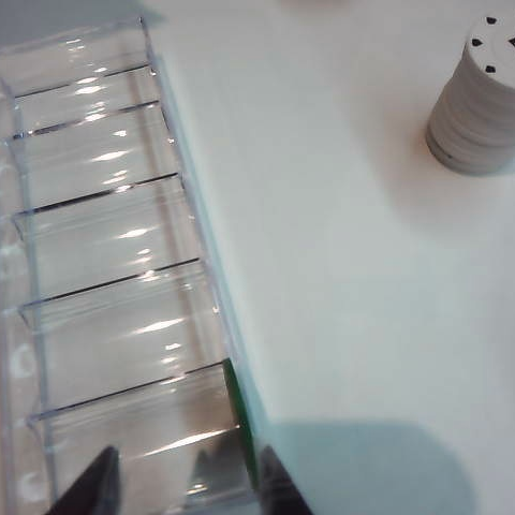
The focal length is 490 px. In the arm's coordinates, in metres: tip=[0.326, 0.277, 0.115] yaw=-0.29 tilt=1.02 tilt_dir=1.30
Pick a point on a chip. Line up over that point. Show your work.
Chip: at (240, 422)
Where the gripper would land: (214, 470)
Gap right in the picture: about 0.009 m
Gap up in the picture: about 0.013 m
Picture right, in the arm's axes = (cos(yaw), sin(yaw)) = (cos(-0.29), sin(-0.29)) = (0.958, -0.286)
Picture up, in the arm's axes = (-sin(yaw), cos(yaw)) = (0.286, 0.958)
Move = gap right * picture right + gap up * picture up = 0.009 * (0.958, -0.286) + 0.013 * (0.286, 0.958) = (0.012, 0.010) m
Target = tip + move = (0.326, 0.277) + (0.012, 0.010) = (0.338, 0.287) m
Length of the move = sqrt(0.012^2 + 0.010^2) = 0.016 m
Lined up before the move (within 0.02 m)? 0.016 < 0.02, so yes
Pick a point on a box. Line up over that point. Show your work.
Box: at (91, 221)
Where the gripper would land: (214, 470)
Gap right in the picture: about -0.057 m
Gap up in the picture: about 0.097 m
Picture right, in the arm's axes = (cos(yaw), sin(yaw)) = (cos(-0.29), sin(-0.29)) = (0.958, -0.286)
Picture up, in the arm's axes = (-sin(yaw), cos(yaw)) = (0.286, 0.958)
Move = gap right * picture right + gap up * picture up = -0.057 * (0.958, -0.286) + 0.097 * (0.286, 0.958) = (-0.027, 0.109) m
Target = tip + move = (0.326, 0.277) + (-0.027, 0.109) = (0.299, 0.386) m
Length of the move = sqrt((-0.027)^2 + 0.109^2) = 0.112 m
Lined up before the move (within 0.02 m)? 0.112 >= 0.02, so no
